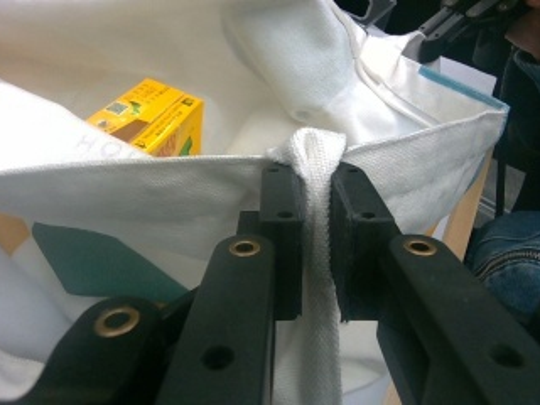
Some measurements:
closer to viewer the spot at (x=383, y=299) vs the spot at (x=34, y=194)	The spot at (x=383, y=299)
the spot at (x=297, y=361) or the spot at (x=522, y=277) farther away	The spot at (x=522, y=277)
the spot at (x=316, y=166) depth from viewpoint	11 centimetres
